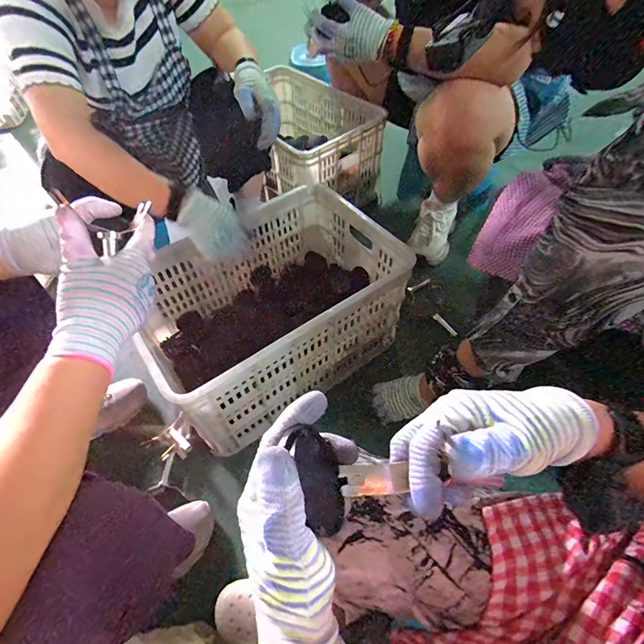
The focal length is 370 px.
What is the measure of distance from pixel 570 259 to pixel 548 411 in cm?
21.4

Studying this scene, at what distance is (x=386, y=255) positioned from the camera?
2.680 ft

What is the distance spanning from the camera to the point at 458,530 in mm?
299

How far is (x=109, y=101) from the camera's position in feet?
2.52

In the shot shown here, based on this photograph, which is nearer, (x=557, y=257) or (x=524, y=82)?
(x=557, y=257)

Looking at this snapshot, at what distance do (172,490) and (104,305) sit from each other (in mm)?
511

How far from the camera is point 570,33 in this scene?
1.221 feet

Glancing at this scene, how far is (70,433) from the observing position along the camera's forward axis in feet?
1.11

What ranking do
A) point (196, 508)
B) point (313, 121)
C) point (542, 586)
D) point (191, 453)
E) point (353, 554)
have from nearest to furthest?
1. point (353, 554)
2. point (542, 586)
3. point (196, 508)
4. point (191, 453)
5. point (313, 121)

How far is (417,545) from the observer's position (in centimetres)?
28.2

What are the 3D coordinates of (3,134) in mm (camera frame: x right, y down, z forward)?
(-1527, -898, 1772)

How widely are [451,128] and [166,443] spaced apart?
98.2cm

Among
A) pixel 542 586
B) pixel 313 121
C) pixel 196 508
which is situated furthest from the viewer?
pixel 313 121

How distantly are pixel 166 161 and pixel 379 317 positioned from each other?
2.050 feet

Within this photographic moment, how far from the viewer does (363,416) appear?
0.81 m

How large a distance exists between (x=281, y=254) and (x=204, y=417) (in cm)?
50.5

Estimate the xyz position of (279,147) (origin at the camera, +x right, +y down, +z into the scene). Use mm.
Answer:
(-123, -507, 1073)

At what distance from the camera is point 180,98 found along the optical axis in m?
0.88

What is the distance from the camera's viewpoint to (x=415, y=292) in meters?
1.05

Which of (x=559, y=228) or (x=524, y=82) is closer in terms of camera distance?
(x=559, y=228)

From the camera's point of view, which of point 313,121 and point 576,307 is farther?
point 313,121

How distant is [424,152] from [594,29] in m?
0.59

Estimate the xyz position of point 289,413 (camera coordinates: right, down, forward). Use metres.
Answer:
(-0.021, 0.060, 0.243)
